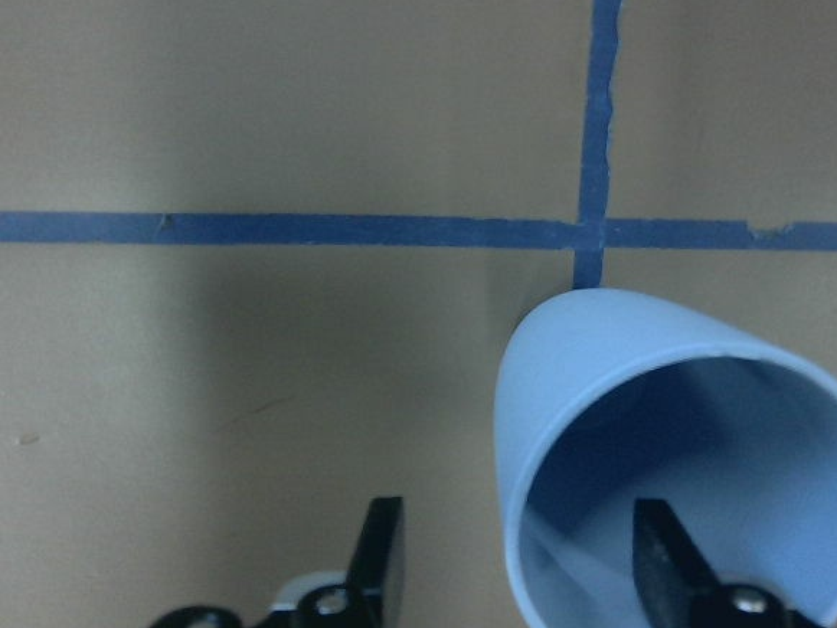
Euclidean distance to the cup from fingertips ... 9 cm
